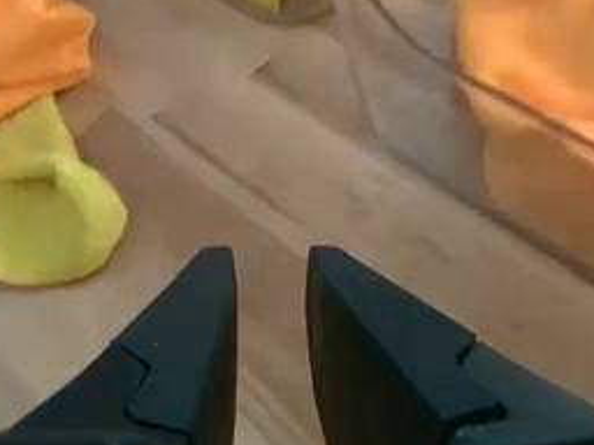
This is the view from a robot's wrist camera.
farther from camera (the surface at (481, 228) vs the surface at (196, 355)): The surface at (481, 228).
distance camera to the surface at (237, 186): 33.4 cm.
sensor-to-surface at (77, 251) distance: 31.4 cm.
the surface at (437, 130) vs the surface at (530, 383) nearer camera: The surface at (530, 383).
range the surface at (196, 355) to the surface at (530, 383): 3.0 cm.
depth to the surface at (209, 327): 7.8 cm.
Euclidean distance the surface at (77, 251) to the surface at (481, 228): 16.6 cm.
